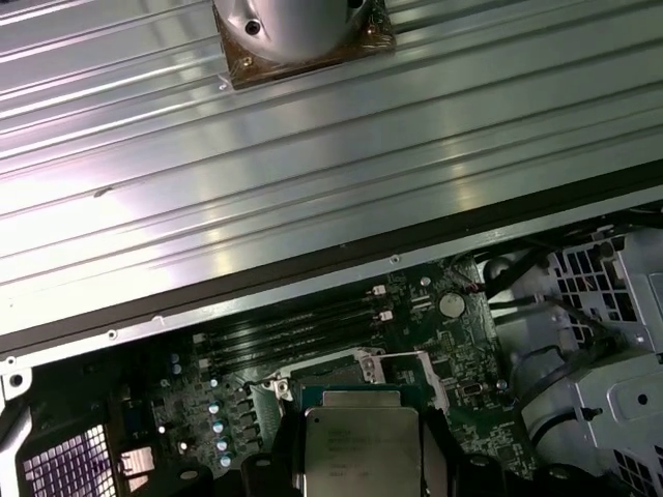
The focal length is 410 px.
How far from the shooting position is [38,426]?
21.4 centimetres

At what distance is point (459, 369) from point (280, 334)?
0.482 feet

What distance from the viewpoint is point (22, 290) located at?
0.379m

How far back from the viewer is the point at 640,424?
24.2 cm

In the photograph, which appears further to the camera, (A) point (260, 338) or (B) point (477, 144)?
(B) point (477, 144)

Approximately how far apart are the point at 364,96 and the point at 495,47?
13.4cm

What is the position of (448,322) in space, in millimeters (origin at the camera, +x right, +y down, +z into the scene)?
(96, 55, 333)

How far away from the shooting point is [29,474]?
223 millimetres

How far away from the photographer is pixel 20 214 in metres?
0.385

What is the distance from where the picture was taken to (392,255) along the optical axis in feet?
0.629

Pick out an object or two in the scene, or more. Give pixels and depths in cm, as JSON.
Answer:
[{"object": "cpu", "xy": [363, 450], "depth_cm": 14.9}]

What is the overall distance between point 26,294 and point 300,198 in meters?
0.271

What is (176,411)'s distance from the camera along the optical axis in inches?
13.06

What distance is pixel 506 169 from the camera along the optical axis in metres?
0.375

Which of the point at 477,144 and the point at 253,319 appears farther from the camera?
the point at 477,144

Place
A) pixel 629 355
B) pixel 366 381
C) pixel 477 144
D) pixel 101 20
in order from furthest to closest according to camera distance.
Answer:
pixel 101 20 > pixel 477 144 > pixel 366 381 > pixel 629 355

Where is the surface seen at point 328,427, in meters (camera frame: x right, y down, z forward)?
(0.000, 0.063, 0.149)

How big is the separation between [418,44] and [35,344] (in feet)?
1.260
